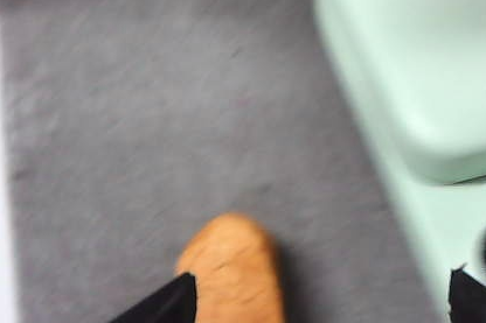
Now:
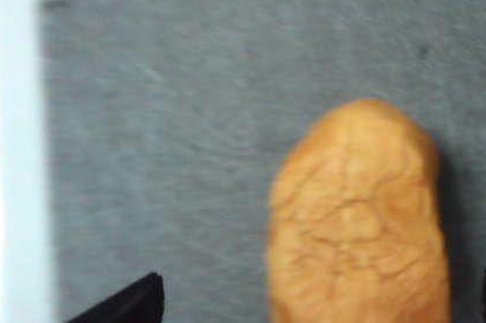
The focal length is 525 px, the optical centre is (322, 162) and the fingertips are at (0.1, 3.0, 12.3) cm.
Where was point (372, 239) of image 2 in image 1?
[235, 283]
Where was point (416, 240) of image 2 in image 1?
[259, 281]
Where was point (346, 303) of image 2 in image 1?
[223, 318]
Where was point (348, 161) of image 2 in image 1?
[220, 244]
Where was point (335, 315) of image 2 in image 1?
out of view
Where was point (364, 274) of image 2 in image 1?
[232, 301]
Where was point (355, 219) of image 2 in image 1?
[225, 274]
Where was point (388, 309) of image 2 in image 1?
[247, 318]
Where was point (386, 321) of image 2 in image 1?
out of view
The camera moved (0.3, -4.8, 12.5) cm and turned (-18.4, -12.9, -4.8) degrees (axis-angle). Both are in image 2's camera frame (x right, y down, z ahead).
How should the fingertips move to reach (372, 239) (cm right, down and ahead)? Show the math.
Match in image 1: (235, 283)
Lens distortion: small
Corrected for the turn = (235, 283) rotated by (18.4, 12.9, 4.8) degrees = (353, 109)
Parallax in y = 109 - 239 = -130 px
Pixels from centre = 109 - 162 = -53 px
Depth = (focal length * move down - pixels from centre * move ahead) / parallax = (525 * (-4.8) - (-53) * 12.5) / (-130) = (-2520 - (-662.5)) / (-130) = -1857.5 / (-130) = 14.3 cm
Right of the camera = (x - centre x) * depth / focal length = (372 - 322) * 14.3 / 525 = 1.4 cm
Down from the camera = (y - centre y) * depth / focal length = (239 - 162) * 14.3 / 525 = 2.1 cm
From the fingertips = (right, down, depth) - fingertips = (1.4, 2.1, 14.3) - (0.1, 3.0, 12.3) = (1.3, -0.9, 2.0) cm
Between the fingers? no
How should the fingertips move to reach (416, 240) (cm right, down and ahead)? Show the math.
Match in image 1: (259, 281)
Lens distortion: small
Corrected for the turn = (259, 281) rotated by (18.4, 12.9, 4.8) degrees = (376, 109)
Parallax in y = 109 - 240 = -131 px
Pixels from centre = 109 - 162 = -53 px
Depth = (focal length * move down - pixels from centre * move ahead) / parallax = (525 * (-4.8) - (-53) * 12.5) / (-131) = (-2520 - (-662.5)) / (-131) = -1857.5 / (-131) = 14.2 cm
Right of the camera = (x - centre x) * depth / focal length = (416 - 322) * 14.2 / 525 = 2.5 cm
Down from the camera = (y - centre y) * depth / focal length = (240 - 162) * 14.2 / 525 = 2.1 cm
From the fingertips = (right, down, depth) - fingertips = (2.5, 2.1, 14.2) - (0.1, 3.0, 12.3) = (2.4, -0.9, 1.9) cm
Between the fingers? no
